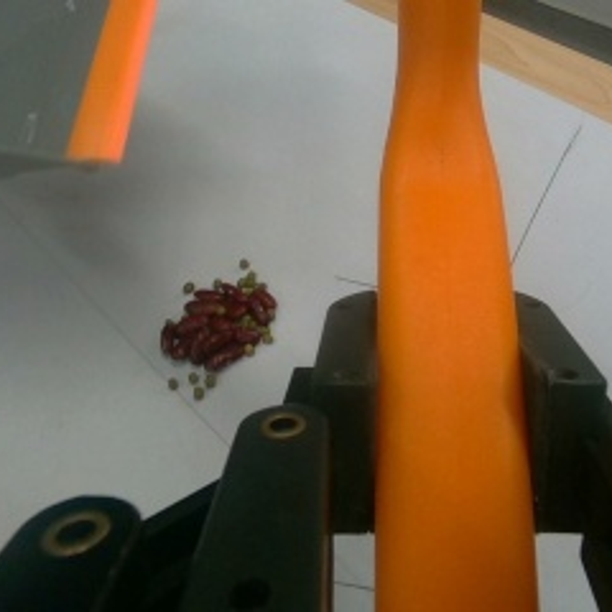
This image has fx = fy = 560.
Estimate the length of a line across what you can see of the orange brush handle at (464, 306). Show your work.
Physical size ≈ 2.2 cm
Opposite edges: (381, 306), (513, 306)
Size in pixels = 513 - 381 = 132 px
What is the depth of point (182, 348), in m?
0.244
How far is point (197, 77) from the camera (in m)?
0.374
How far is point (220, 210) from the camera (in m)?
0.300
